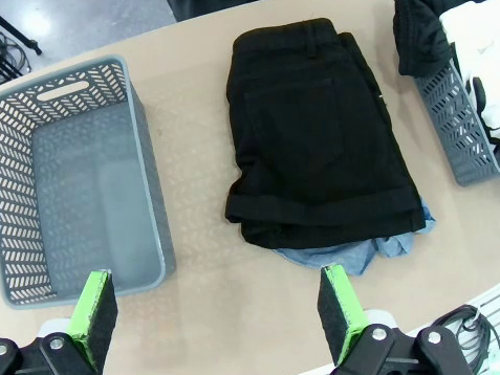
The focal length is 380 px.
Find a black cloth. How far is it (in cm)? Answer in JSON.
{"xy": [326, 180], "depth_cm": 46.9}
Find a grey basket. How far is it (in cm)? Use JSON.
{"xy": [77, 191], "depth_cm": 56.5}
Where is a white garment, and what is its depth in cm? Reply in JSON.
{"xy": [492, 34], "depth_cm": 43.9}
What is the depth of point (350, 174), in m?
0.459
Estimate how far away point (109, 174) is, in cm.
56.7
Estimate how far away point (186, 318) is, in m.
0.504
